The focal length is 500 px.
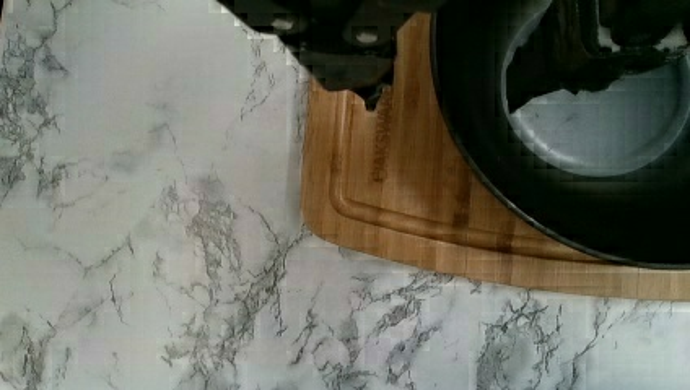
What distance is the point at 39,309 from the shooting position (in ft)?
0.948

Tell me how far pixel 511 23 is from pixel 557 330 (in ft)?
0.514

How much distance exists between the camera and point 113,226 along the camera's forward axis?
11.31 inches

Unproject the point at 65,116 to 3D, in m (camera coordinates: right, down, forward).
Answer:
(-0.167, -0.043, 0.294)

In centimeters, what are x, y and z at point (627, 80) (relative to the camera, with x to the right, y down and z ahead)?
(13.4, -5.3, 24.6)

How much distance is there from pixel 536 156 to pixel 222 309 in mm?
184

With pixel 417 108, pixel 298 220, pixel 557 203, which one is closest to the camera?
pixel 557 203

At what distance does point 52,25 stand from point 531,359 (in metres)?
0.331

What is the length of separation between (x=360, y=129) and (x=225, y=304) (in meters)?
0.122

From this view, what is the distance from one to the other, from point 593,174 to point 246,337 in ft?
0.649

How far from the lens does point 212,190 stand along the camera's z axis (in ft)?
0.925

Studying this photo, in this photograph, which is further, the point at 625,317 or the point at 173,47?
the point at 173,47

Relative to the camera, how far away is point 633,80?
24.5 cm

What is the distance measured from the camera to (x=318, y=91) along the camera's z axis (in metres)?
0.259

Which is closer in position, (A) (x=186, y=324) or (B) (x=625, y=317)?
(B) (x=625, y=317)

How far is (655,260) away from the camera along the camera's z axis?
0.193m

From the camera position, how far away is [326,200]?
25.5cm

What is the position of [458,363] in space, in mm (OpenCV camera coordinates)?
(55, 91, 264)

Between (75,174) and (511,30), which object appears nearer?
(511,30)

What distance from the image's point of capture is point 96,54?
29.5 cm

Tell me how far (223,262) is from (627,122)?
0.220m

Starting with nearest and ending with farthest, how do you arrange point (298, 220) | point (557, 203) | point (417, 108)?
point (557, 203) < point (417, 108) < point (298, 220)

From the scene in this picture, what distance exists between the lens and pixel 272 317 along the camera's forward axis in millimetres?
275
